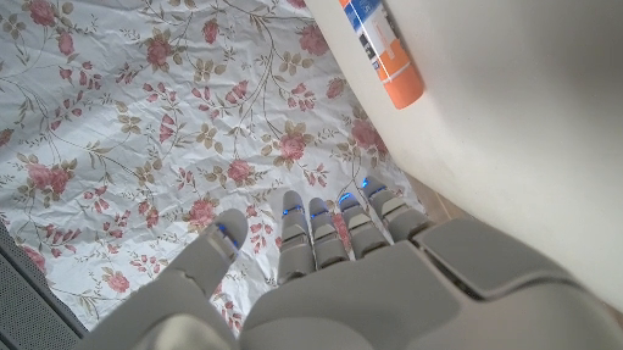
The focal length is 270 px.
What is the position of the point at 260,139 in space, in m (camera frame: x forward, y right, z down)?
(0.589, -0.107, -0.066)

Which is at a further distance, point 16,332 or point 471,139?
point 16,332

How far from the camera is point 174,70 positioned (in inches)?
23.47

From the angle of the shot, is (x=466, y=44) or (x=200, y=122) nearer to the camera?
(x=466, y=44)

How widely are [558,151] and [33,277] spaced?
5.366ft

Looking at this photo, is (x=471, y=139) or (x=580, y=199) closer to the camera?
(x=580, y=199)

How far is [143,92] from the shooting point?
60.2cm

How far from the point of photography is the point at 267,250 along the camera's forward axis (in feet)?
1.944

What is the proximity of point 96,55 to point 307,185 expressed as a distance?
0.513 m

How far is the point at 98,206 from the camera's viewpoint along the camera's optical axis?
624mm

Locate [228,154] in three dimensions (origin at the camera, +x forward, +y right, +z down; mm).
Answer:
(598, -176, -38)

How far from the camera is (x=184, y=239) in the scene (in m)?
0.603

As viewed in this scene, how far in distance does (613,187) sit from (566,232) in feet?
0.195

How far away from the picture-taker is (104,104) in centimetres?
60.9

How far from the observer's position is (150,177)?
615mm

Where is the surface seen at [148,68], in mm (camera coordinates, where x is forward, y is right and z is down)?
(601, -338, -200)

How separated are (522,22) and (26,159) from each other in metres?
0.886

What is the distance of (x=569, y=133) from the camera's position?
0.390ft

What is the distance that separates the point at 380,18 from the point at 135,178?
0.604 metres

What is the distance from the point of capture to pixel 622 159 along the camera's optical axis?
0.102 metres

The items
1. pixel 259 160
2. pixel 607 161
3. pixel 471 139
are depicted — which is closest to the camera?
pixel 607 161

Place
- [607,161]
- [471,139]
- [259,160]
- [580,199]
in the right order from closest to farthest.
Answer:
[607,161] < [580,199] < [471,139] < [259,160]

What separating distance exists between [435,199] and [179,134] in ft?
1.740
